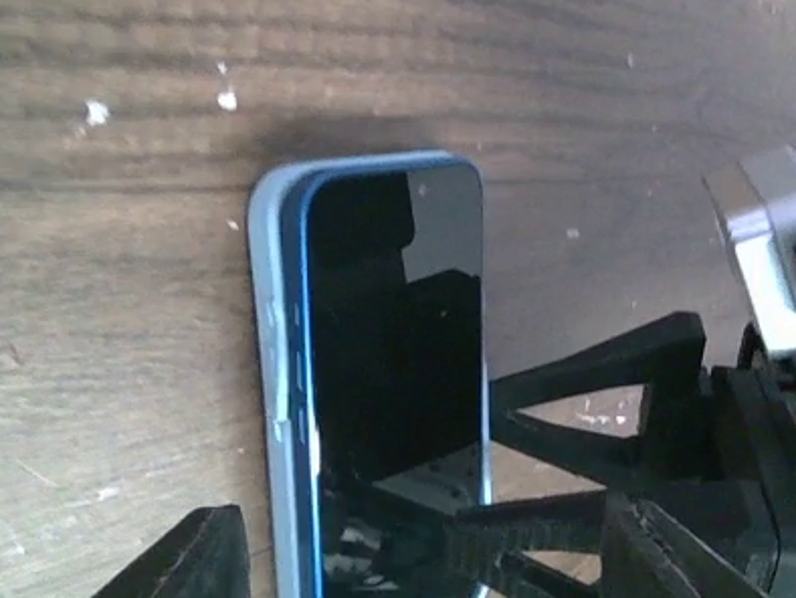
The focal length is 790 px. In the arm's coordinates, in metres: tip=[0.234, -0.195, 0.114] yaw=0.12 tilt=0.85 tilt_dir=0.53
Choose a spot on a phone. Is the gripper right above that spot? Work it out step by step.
Phone: pixel (364, 243)
Spot straight below the gripper: (59, 381)
Gap right in the image ≈ 0.070 m
Gap up in the image ≈ 0.025 m
Image right, in the arm's axes = (cos(yaw), sin(yaw)) = (cos(0.12), sin(0.12)) = (0.993, 0.120)
Image up, in the arm's axes = (-sin(yaw), cos(yaw)) = (-0.120, 0.993)
Move = gap right × image right + gap up × image up = 0.070 × (0.993, 0.120) + 0.025 × (-0.120, 0.993) = (0.067, 0.033) m
Target = tip + move = (0.234, -0.195) + (0.067, 0.033) = (0.301, -0.162) m
Distance to move = √(0.067² + 0.033²) = 0.075 m
Lined up (within 0.02 m)? 0.075 ≥ 0.02, so no
